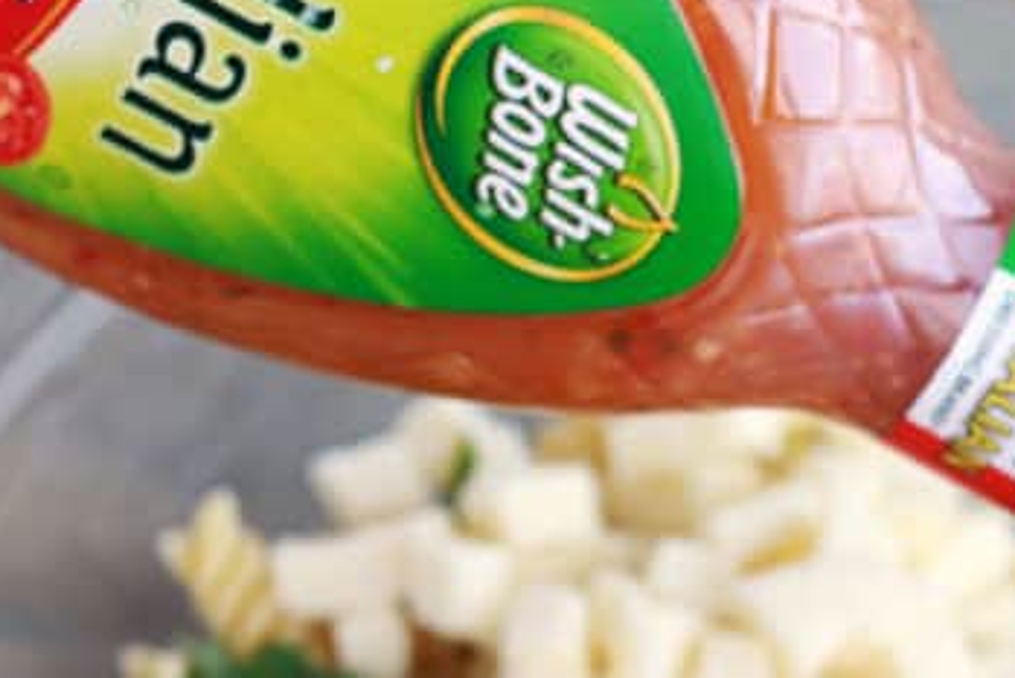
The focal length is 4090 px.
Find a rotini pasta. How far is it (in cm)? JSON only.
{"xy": [225, 574], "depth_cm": 52.9}
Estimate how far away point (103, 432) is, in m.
0.541
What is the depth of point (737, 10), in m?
0.428
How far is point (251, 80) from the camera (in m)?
0.421
